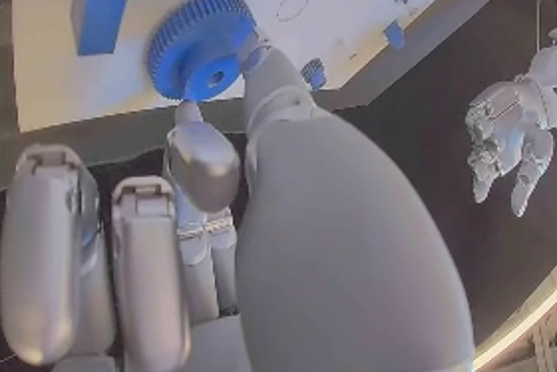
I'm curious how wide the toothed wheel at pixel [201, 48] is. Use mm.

57 mm

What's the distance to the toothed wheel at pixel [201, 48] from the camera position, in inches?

4.6 in

